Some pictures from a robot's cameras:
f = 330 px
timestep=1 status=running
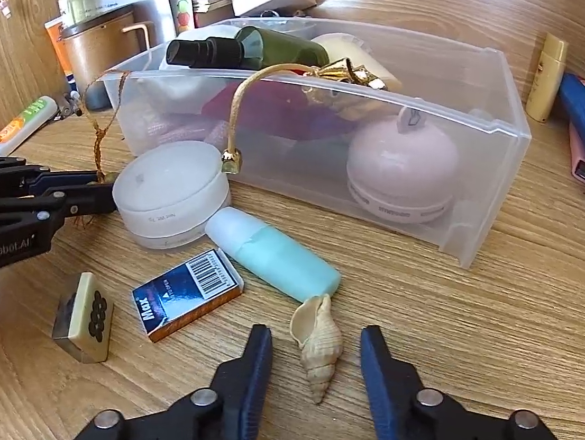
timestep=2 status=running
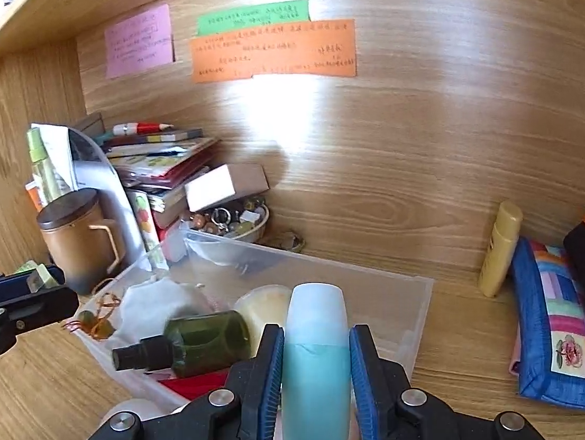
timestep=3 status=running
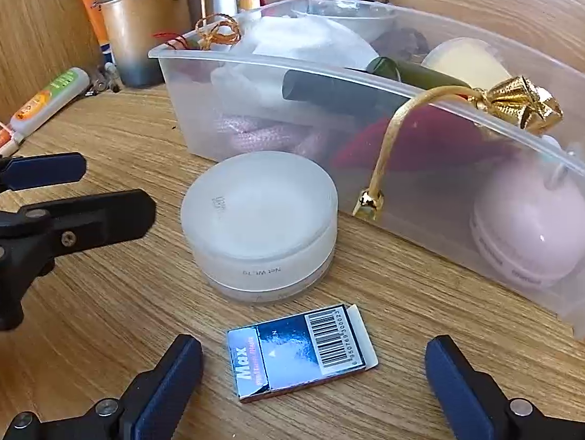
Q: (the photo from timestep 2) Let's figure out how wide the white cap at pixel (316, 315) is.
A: 2.3 centimeters.
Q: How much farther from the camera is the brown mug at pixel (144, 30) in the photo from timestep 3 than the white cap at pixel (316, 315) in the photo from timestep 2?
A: 9.7 centimeters.
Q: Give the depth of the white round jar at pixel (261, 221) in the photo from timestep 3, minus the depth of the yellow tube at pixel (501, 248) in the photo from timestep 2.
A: -16.7 centimeters.
